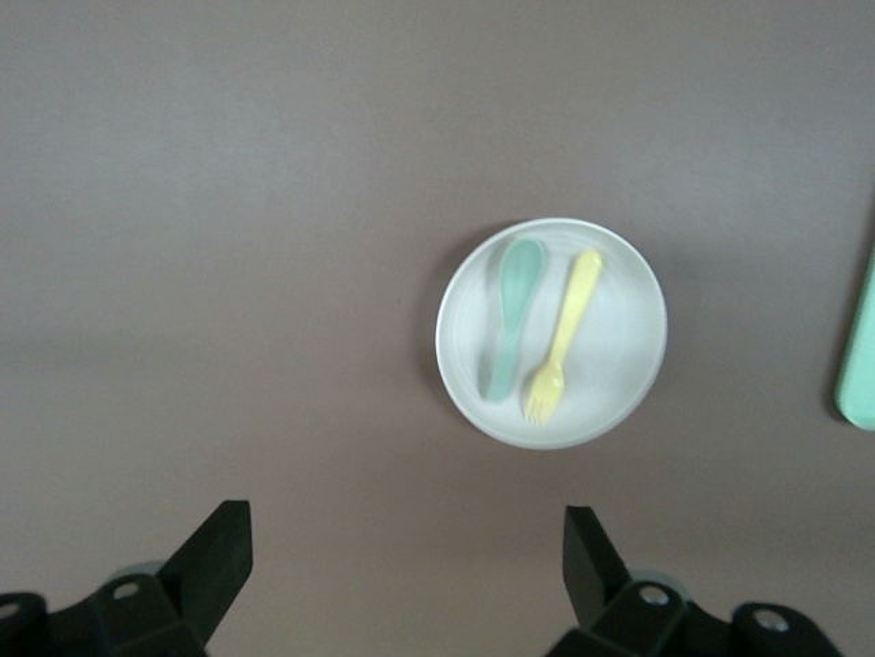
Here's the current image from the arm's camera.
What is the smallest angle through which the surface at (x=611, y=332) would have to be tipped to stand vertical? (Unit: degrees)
86
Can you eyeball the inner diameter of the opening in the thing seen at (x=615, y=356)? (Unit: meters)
0.195
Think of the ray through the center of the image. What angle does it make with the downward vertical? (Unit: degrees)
14
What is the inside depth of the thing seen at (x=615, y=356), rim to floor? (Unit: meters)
0.017
